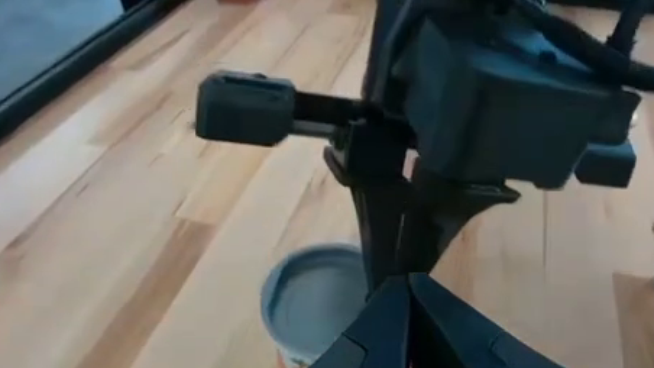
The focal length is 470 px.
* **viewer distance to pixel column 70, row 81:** 47.7 cm
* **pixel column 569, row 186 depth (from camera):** 34.7 cm
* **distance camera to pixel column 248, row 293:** 28.8 cm
